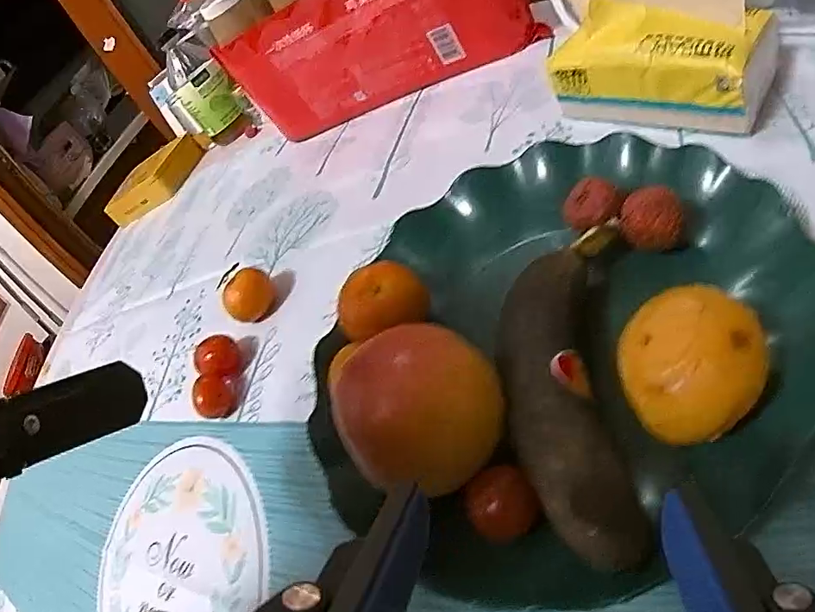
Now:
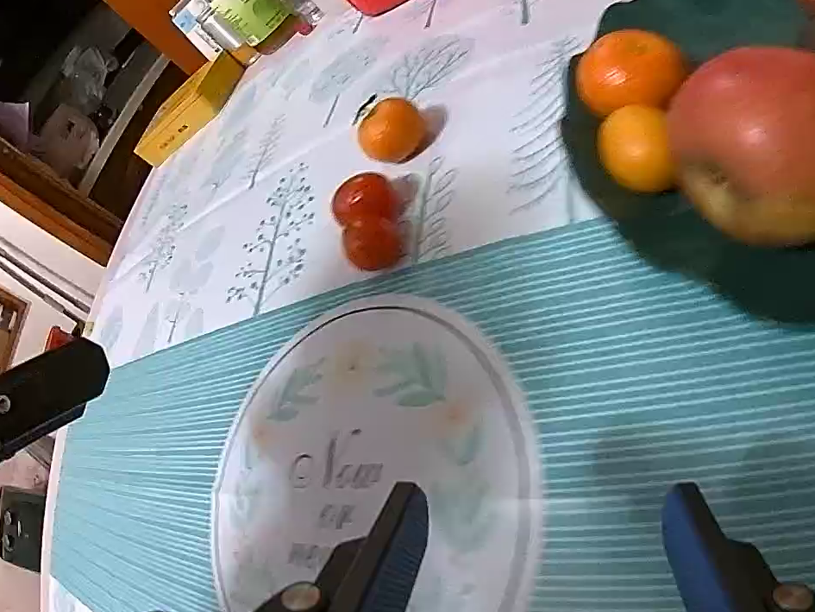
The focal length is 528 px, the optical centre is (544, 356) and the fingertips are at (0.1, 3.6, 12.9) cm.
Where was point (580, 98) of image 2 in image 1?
[341, 319]
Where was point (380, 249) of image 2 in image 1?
[218, 402]
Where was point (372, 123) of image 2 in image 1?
[231, 288]
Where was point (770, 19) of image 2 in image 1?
[545, 231]
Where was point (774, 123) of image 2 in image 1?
[389, 413]
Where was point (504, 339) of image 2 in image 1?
[268, 502]
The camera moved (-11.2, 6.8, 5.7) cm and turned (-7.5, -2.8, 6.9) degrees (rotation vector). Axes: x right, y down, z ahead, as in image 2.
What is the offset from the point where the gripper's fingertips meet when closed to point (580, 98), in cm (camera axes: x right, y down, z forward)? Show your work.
In image 1: (341, 319)
Lens distortion: too large to triangulate
Depth: about 20.6 cm
Right of the camera: about 1.6 cm
Down from the camera: about -11.0 cm
Offset = (right, down, depth) - fingertips = (1.6, -11.0, 20.6) - (0.1, 3.6, 12.9) = (1.5, -14.6, 7.7) cm
Between the fingers? no
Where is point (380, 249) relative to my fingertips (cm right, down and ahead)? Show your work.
In image 1: (218, 402)
Lens distortion: too large to triangulate
Depth: about 23.9 cm
Right of the camera: about -7.8 cm
Down from the camera: about -5.1 cm
Offset = (right, down, depth) - fingertips = (-7.8, -5.1, 23.9) - (0.1, 3.6, 12.9) = (-7.9, -8.7, 11.0) cm
Between the fingers? no
